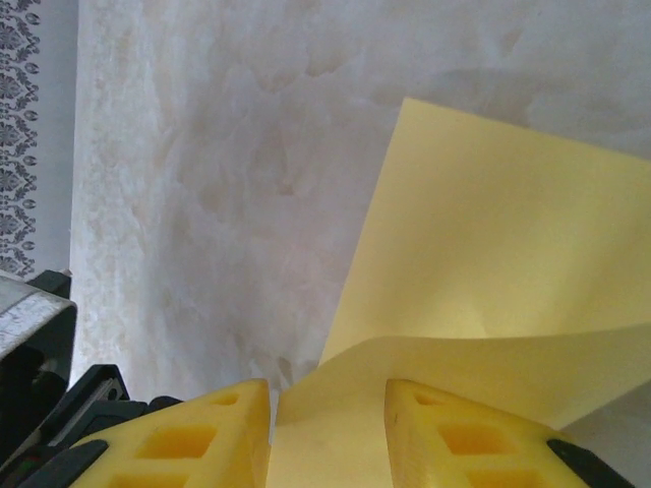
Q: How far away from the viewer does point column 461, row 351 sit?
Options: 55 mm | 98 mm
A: 98 mm
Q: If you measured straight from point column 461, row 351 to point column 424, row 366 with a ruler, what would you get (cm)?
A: 1.2 cm
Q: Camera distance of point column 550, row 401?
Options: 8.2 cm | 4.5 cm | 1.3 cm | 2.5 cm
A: 8.2 cm
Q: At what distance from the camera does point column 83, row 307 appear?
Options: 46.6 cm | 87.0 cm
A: 46.6 cm
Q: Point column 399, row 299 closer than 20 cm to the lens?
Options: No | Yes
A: Yes
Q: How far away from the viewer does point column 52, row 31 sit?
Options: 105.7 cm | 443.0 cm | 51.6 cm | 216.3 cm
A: 51.6 cm
